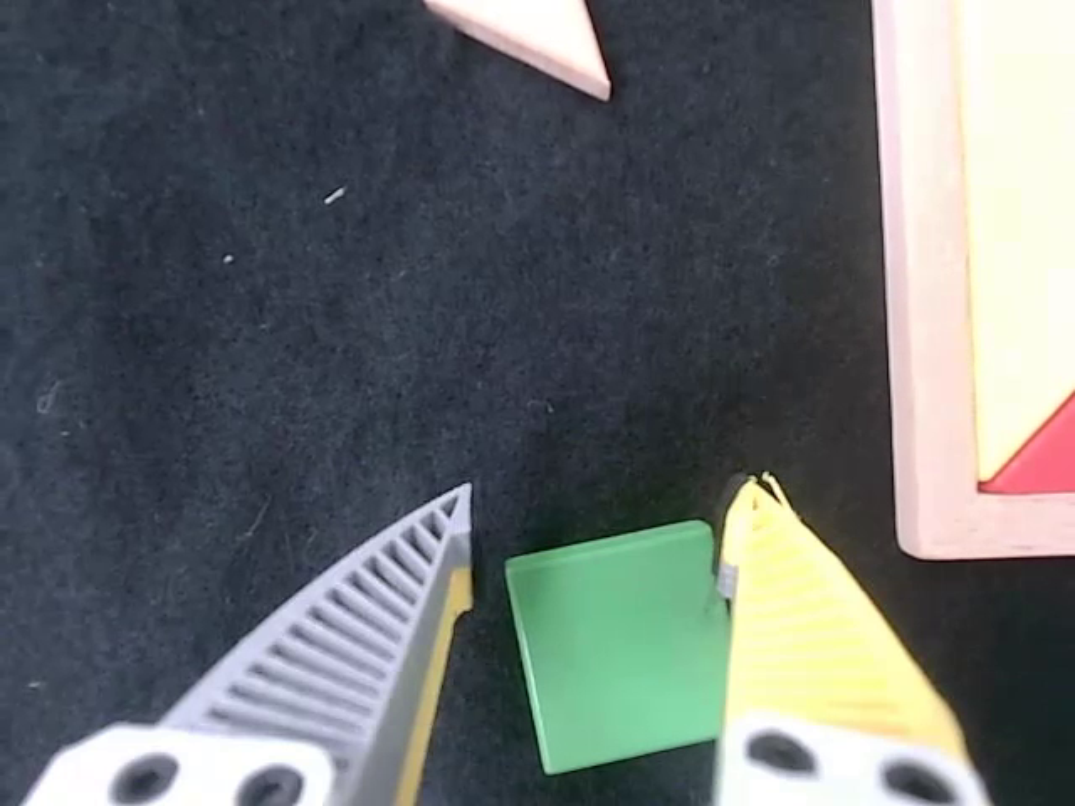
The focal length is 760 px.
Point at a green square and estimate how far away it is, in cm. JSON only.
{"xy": [613, 638], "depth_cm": 12.5}
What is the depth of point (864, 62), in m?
0.128
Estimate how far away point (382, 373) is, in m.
0.135
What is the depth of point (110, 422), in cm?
13.6
